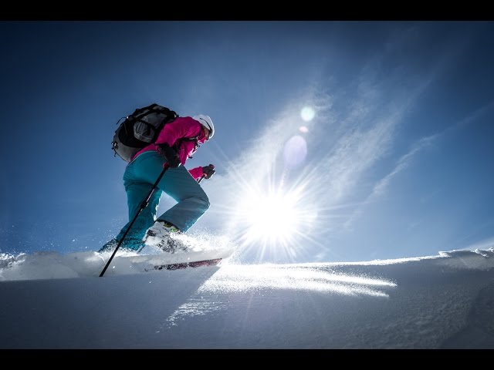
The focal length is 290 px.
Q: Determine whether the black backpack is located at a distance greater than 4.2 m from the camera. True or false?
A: false
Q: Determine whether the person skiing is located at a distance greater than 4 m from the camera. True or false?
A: false
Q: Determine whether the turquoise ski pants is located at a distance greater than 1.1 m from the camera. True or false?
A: true
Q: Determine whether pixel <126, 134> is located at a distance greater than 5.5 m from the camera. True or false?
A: false
